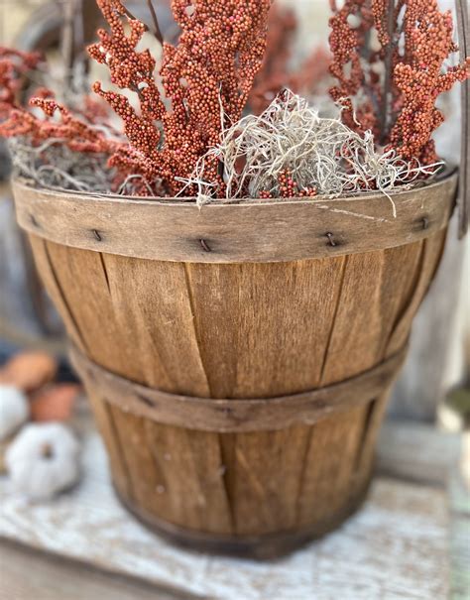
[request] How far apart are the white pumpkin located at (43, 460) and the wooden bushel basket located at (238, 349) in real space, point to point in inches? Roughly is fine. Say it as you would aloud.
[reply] nine inches
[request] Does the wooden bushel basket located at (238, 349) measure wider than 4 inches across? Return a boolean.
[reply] true
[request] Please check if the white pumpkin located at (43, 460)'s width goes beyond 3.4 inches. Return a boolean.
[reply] false
